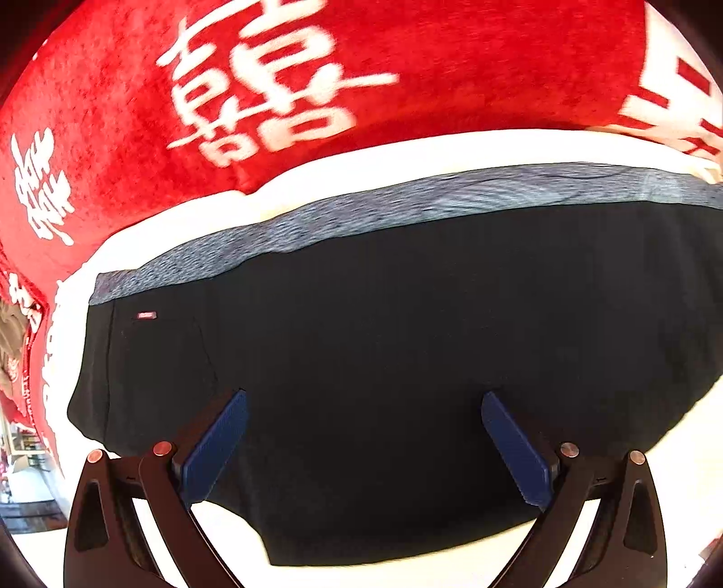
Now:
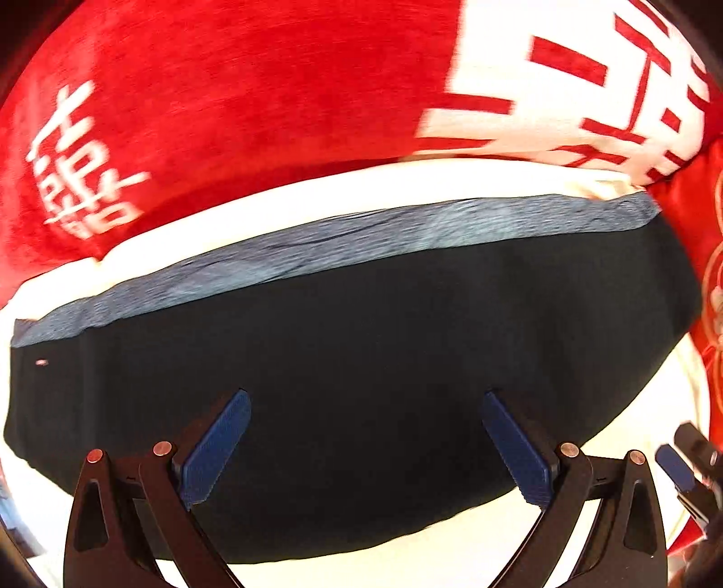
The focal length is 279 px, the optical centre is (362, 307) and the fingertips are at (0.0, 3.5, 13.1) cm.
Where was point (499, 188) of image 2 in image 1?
[665, 163]
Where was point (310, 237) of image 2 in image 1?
[575, 173]
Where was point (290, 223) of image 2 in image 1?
[546, 160]
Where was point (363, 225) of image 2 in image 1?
[607, 173]
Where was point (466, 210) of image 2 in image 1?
[656, 176]
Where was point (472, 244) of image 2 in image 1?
[665, 202]
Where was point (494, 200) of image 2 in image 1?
[664, 172]
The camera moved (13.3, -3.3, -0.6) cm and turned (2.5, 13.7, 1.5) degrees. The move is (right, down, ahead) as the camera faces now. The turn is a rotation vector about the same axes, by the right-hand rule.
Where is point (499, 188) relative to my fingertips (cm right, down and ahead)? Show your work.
In image 1: (665, 163)
Lens distortion: too large to triangulate
Depth by eye ≈ 19.3 cm
Right of the camera ≈ 11.2 cm
Down from the camera ≈ -9.7 cm
Offset = (right, down, depth) − fingertips = (11.2, -9.7, 19.3) − (0.0, 3.5, 13.1) = (11.2, -13.2, 6.2) cm
Between the fingers? no
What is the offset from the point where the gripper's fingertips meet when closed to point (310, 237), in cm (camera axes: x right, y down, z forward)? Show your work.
In image 1: (575, 173)
Lens distortion: too large to triangulate
Depth by eye ≈ 18.7 cm
Right of the camera ≈ -3.6 cm
Down from the camera ≈ -4.9 cm
Offset = (right, down, depth) − fingertips = (-3.6, -4.9, 18.7) − (0.0, 3.5, 13.1) = (-3.6, -8.4, 5.6) cm
Between the fingers? no
